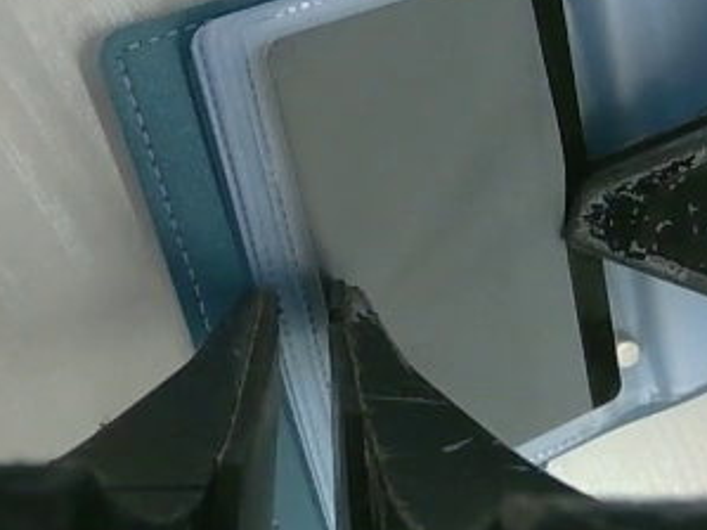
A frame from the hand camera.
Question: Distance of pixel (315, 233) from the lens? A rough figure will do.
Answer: 15 cm

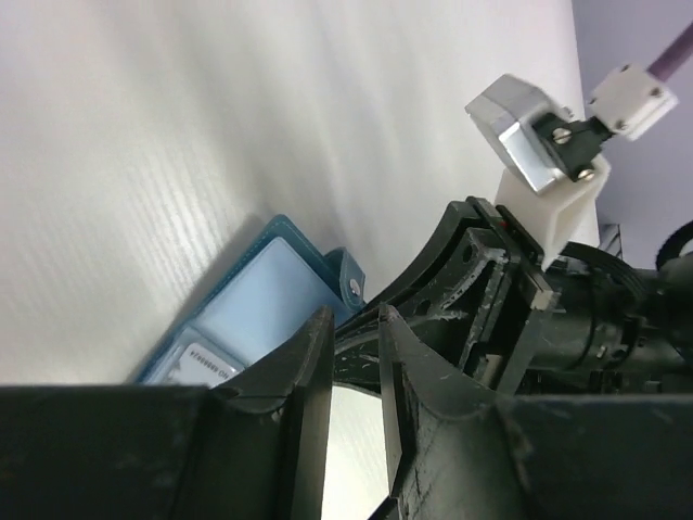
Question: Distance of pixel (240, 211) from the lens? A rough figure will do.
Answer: 23 cm

